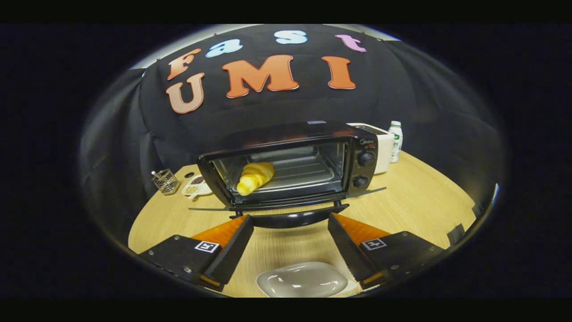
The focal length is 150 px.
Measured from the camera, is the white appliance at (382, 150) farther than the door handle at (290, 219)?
Yes

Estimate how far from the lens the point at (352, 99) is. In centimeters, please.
I'd say 71.2 centimeters.

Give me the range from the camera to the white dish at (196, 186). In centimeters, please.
Maybe 48.1 centimeters.

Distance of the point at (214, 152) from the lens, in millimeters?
It's about 261 millimeters away.

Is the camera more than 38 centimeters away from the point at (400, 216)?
No

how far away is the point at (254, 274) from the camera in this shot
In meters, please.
I'd say 0.188 meters.

